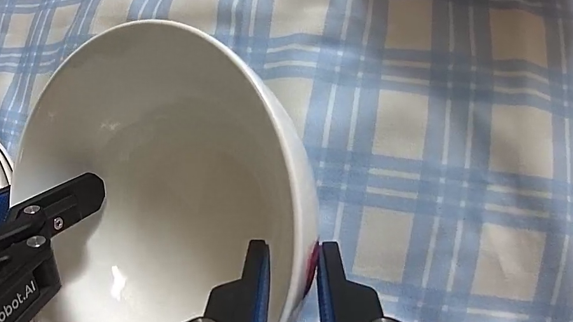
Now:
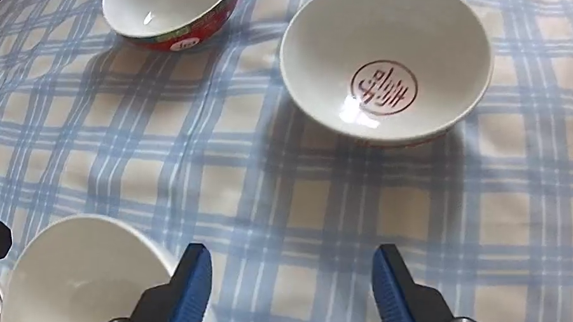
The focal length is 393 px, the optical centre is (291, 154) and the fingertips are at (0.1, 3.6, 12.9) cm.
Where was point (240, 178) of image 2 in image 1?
out of view
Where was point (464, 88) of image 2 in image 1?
out of view
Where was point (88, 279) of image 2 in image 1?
[131, 118]
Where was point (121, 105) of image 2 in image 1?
out of view
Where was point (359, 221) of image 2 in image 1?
[471, 42]
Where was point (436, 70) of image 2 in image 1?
out of view
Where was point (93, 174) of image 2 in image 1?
[133, 11]
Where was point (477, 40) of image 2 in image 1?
out of view
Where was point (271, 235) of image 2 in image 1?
[367, 57]
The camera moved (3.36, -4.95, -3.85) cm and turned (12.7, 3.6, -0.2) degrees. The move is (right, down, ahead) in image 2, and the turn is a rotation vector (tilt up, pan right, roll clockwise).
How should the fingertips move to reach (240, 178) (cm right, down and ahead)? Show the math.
Match in image 1: out of view, so can't triangulate
Estimated depth ≈ 22.4 cm
Right of the camera = (x - centre x) × depth / focal length = (240 - 291) × 22.4 / 393 = -2.9 cm
Down from the camera = (y - centre y) × depth / focal length = (178 - 154) × 22.4 / 393 = 1.4 cm
From the fingertips = (right, down, depth) - fingertips = (-2.9, 1.4, 22.4) - (0.1, 3.6, 12.9) = (-3.0, -2.2, 9.5) cm
Between the fingers? no
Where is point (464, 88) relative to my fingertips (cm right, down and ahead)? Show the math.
Match in image 1: out of view, so can't triangulate
Estimated depth ≈ 19.8 cm
Right of the camera ≈ 9.5 cm
Down from the camera ≈ -3.6 cm
From the fingertips = (right, down, depth) - fingertips = (9.5, -3.6, 19.8) - (0.1, 3.6, 12.9) = (9.4, -7.2, 6.9) cm
Between the fingers? no
